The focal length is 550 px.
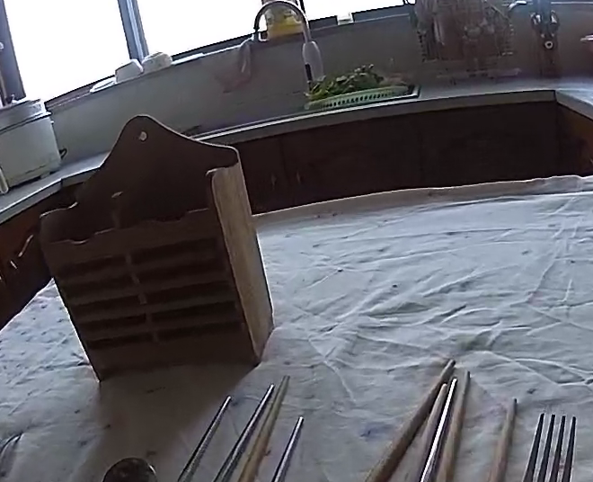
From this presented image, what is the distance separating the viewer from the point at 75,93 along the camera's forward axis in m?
2.27

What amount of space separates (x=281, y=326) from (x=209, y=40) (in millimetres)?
1953

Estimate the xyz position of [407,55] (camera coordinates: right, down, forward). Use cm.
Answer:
(35.4, -63.1, 175.7)

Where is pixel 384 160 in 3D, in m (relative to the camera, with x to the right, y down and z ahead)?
(0.219, -0.208, 1.392)

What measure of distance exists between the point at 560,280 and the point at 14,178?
6.203 feet

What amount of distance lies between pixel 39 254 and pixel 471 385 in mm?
1450

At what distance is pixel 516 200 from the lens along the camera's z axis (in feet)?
1.98

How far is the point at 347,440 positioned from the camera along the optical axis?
0.28 metres

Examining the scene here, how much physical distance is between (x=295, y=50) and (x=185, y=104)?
0.46 m

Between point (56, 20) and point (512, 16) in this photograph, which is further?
point (56, 20)

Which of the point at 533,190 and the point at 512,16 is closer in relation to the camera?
the point at 533,190

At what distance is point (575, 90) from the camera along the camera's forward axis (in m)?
1.15

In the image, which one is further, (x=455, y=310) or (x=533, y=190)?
(x=533, y=190)

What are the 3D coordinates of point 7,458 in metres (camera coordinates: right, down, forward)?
(-0.209, 0.142, 0.332)

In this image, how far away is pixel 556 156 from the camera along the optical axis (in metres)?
1.27

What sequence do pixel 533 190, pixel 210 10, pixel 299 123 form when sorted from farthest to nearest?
pixel 210 10 > pixel 299 123 > pixel 533 190

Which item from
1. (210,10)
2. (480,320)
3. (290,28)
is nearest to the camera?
(480,320)

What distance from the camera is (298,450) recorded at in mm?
283

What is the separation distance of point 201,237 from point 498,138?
3.675ft

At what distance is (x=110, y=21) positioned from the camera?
7.126ft

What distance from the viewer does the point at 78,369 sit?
1.442 ft

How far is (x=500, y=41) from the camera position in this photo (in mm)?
1540

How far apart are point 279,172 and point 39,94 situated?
1551 millimetres
